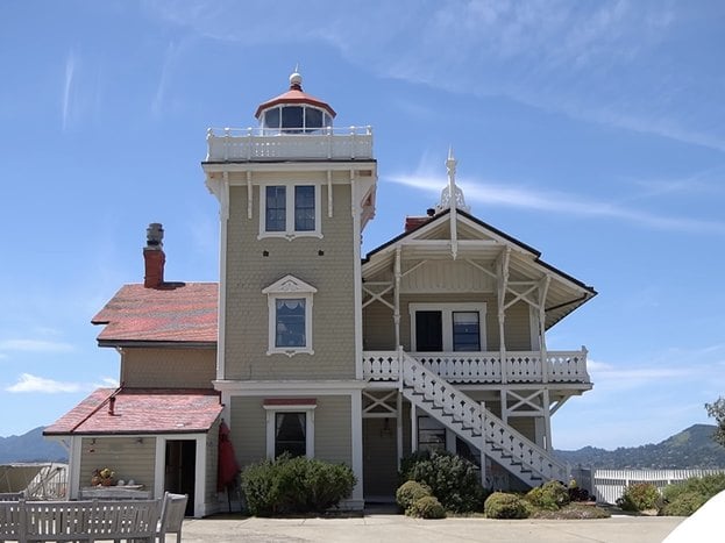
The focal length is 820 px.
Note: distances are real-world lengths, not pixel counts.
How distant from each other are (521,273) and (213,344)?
981 centimetres

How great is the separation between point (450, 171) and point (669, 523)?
37.9ft

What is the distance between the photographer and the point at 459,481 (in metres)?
20.7

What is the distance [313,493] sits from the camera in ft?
65.6

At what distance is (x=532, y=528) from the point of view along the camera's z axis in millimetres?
16308

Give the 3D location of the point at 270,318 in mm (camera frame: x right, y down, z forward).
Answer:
(-2556, 1293, 22752)

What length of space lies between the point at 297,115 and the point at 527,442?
1158 cm

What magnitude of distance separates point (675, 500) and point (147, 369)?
14.7 metres

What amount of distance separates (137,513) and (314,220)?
15.5 m

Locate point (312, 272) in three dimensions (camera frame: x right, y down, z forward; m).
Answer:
(-1.41, 0.03, 23.00)

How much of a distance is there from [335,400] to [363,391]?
5.37 feet

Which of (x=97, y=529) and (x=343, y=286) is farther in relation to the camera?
(x=343, y=286)

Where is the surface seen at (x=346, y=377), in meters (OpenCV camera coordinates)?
(-0.45, 2.90, 22.43)

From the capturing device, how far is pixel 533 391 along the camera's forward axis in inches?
960

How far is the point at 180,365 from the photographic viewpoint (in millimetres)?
23797

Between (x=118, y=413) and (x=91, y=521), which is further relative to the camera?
(x=118, y=413)

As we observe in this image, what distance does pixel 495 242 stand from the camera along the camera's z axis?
2392 cm

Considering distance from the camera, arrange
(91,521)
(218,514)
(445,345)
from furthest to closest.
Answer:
1. (445,345)
2. (218,514)
3. (91,521)

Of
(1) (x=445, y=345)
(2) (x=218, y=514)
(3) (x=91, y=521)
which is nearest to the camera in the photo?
(3) (x=91, y=521)

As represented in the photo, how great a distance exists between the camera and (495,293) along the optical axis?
25.9 m

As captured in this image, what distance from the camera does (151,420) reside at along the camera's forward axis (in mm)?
20780

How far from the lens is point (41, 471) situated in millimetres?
24417

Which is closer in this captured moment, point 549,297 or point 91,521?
point 91,521
